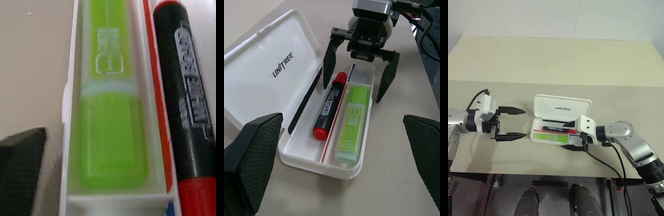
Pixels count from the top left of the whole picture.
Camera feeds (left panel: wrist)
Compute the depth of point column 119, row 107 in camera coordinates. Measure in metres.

Approximately 0.110 metres.

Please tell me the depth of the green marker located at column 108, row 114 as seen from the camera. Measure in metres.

Estimated at 0.108 metres.

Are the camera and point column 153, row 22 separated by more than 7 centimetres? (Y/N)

Y

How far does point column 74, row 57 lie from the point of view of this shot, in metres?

0.126 metres, roughly.

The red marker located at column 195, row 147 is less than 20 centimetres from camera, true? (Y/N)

Y

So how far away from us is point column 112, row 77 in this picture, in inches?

It's about 4.6 inches away.

